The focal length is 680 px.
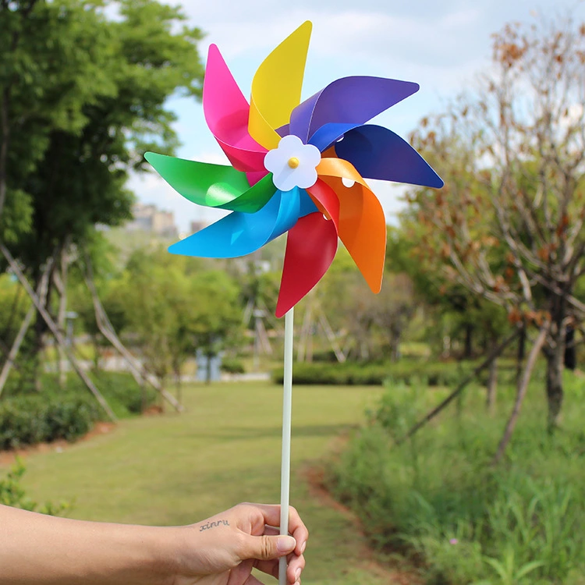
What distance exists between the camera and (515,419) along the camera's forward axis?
596cm

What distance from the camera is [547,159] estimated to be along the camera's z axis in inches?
255

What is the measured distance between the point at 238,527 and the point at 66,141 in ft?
41.4

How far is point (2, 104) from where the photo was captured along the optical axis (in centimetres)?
1011

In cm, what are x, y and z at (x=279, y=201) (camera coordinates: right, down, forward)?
(-4, -29, 221)

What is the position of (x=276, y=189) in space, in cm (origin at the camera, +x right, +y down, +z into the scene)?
(-5, -34, 225)

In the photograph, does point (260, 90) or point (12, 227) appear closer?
point (260, 90)

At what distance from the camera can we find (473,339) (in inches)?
1153

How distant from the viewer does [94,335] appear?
65.9 feet

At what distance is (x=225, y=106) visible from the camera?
235 centimetres

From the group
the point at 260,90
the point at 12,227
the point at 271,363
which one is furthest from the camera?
the point at 271,363

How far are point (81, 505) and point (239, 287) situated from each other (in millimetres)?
31438

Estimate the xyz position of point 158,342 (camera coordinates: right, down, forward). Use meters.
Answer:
(-2.87, 1.08, 14.63)

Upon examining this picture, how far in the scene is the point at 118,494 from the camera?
7508 millimetres

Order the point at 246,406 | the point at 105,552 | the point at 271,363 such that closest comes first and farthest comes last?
the point at 105,552 → the point at 246,406 → the point at 271,363

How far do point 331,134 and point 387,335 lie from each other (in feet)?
94.7

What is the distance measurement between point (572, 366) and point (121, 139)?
13.5m

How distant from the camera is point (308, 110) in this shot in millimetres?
2170

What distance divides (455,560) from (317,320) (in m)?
30.2

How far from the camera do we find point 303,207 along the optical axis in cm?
226

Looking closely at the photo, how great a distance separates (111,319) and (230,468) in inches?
572

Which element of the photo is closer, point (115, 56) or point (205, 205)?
point (205, 205)

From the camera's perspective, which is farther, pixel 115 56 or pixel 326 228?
pixel 115 56
